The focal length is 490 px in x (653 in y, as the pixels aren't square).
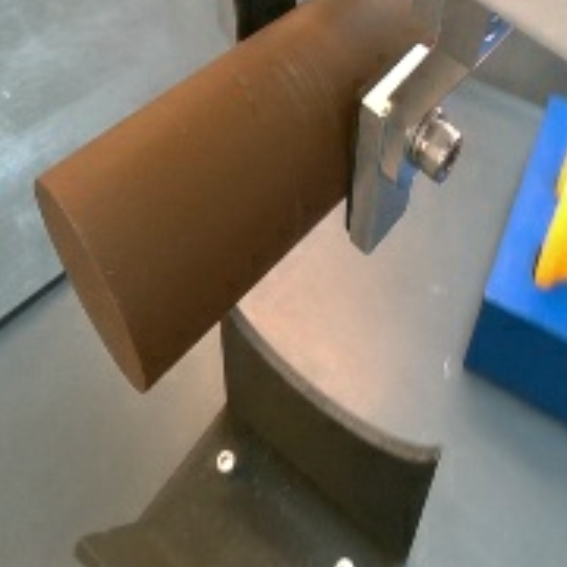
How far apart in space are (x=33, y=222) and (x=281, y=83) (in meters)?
0.296

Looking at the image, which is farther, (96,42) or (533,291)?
(96,42)

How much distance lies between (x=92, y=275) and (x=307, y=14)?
0.075m

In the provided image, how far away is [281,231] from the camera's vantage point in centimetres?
11.8

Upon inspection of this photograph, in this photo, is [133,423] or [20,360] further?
[20,360]

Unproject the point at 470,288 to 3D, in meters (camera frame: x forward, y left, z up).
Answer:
(0.366, -0.141, -0.003)

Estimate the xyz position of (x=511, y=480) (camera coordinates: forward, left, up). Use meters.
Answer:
(0.281, -0.131, -0.085)

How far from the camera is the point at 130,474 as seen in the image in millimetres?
280

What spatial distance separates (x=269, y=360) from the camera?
0.818ft

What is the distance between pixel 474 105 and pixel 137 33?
1.141ft

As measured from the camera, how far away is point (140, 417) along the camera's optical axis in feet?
0.985

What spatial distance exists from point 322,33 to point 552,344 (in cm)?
22.6

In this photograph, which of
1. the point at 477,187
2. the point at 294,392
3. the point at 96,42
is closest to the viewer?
the point at 294,392

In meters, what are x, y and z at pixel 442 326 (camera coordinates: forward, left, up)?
(0.345, -0.112, -0.022)

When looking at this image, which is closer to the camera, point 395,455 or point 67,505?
point 395,455

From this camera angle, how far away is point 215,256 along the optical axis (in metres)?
0.107

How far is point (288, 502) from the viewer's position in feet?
0.867

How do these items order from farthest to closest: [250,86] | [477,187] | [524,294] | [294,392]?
[477,187]
[524,294]
[294,392]
[250,86]

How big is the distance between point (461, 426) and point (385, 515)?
0.278ft

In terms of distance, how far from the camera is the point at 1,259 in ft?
1.103

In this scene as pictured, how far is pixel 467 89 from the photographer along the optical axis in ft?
1.768

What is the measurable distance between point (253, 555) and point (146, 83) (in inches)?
12.00

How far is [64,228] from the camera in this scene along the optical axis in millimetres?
102
